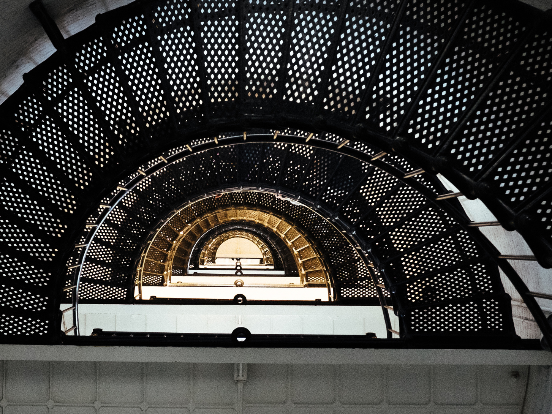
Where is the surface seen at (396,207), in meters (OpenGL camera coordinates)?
(1.11, 0.00, -5.02)

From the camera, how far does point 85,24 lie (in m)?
3.70

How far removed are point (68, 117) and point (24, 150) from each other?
1.40ft

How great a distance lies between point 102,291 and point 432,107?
6.01 meters

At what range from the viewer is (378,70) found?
9.99 feet

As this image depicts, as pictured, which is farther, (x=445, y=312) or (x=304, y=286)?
(x=304, y=286)

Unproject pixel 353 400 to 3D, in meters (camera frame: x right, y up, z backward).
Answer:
(0.63, -1.59, -4.53)

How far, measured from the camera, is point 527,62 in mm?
2745

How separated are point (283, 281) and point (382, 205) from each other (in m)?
5.19

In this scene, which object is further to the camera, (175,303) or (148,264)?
(148,264)

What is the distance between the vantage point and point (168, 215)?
7914 millimetres

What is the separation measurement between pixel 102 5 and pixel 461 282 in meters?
3.66

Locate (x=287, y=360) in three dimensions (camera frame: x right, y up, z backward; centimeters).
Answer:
(8, -114, -406)

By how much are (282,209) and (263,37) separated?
704cm

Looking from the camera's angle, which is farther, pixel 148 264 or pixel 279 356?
pixel 148 264

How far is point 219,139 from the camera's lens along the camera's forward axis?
14.0 ft

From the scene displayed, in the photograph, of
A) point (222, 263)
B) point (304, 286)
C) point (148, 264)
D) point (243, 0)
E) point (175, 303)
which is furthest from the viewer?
point (222, 263)

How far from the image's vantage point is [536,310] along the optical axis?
148 inches

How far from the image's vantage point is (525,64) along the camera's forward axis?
2749 mm

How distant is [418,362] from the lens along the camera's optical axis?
424 cm

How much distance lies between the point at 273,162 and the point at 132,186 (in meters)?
2.40

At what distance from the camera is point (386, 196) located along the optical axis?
508 centimetres

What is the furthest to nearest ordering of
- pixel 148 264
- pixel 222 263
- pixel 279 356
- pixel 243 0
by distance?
1. pixel 222 263
2. pixel 148 264
3. pixel 279 356
4. pixel 243 0
